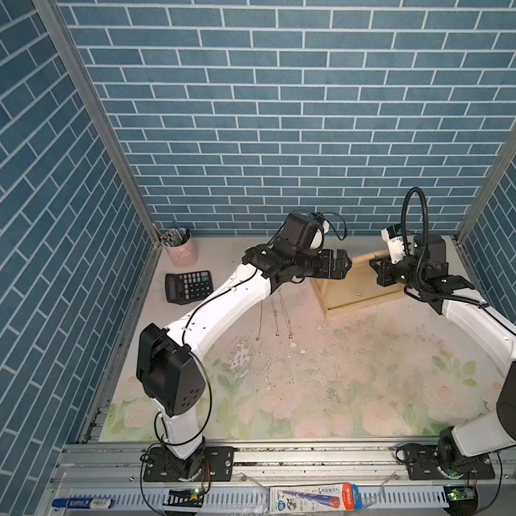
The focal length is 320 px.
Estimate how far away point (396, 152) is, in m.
0.997
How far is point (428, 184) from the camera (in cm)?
108.7
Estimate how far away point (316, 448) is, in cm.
78.9
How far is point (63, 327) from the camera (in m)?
0.766
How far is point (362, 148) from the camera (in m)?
0.986
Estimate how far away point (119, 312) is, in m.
1.025
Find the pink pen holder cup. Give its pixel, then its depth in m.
(185, 255), 1.077 m
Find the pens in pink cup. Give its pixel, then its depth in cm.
(173, 237), 98.9 cm
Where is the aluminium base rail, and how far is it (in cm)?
(237, 481), 73.1 cm
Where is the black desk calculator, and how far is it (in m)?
(181, 287), 1.050 m
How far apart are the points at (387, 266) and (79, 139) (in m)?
0.856
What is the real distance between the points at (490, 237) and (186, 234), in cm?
103.9
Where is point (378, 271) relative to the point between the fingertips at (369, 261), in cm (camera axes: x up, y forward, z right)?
-2.5, -3.7, 1.3
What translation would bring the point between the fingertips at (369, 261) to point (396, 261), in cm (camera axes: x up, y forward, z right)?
0.1, -9.4, 4.2
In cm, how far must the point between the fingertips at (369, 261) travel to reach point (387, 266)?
10.7
